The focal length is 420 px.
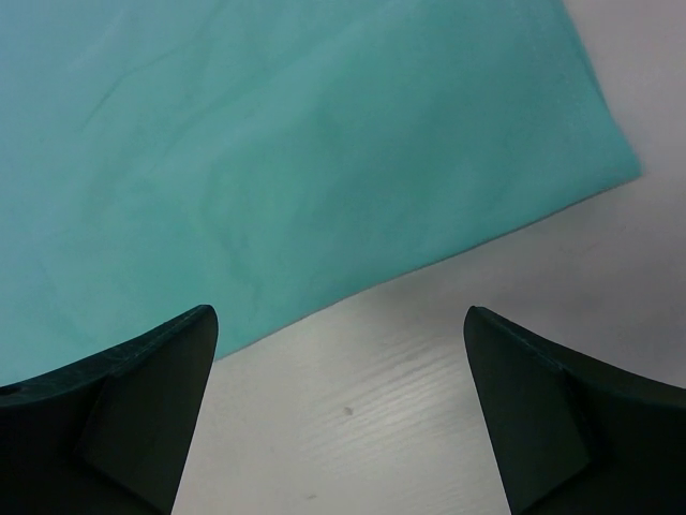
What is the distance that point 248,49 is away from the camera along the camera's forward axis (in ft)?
0.745

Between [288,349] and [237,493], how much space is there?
9.8cm

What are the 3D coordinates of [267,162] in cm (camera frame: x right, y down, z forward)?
(-4.0, -5.0, 22.8)

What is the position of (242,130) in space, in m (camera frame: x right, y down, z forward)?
(-0.054, -0.069, 0.231)

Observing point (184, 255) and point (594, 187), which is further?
point (184, 255)

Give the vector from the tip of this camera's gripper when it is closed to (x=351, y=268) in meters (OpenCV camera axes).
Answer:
(0.008, -0.012, 0.068)

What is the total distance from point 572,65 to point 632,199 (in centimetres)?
6.2

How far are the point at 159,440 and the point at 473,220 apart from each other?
15.4 cm

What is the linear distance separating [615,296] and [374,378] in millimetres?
117

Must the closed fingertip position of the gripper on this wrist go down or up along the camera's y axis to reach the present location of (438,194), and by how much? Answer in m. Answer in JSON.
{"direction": "up", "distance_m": 0.048}

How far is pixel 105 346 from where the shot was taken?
0.893 feet

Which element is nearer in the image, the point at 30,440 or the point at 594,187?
the point at 30,440

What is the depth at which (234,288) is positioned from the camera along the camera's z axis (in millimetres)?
239

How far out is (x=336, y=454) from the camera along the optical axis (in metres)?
0.228

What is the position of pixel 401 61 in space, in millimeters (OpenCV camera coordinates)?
(29, -93, 201)

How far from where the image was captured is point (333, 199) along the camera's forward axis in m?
0.217

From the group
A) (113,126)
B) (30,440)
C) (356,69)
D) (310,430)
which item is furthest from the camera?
(113,126)

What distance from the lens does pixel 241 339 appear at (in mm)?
241

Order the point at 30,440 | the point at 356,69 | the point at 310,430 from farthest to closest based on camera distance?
the point at 310,430 > the point at 356,69 > the point at 30,440

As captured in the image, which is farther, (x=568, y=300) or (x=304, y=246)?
(x=304, y=246)

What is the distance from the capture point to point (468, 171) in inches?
7.68

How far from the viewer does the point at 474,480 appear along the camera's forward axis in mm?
206

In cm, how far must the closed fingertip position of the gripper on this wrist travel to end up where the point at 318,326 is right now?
7.9

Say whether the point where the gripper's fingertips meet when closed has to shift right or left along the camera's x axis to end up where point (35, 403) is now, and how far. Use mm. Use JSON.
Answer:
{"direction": "left", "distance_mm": 45}

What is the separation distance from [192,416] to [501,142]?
167mm

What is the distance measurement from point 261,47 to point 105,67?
10.8 centimetres

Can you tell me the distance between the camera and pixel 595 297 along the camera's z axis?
183 millimetres
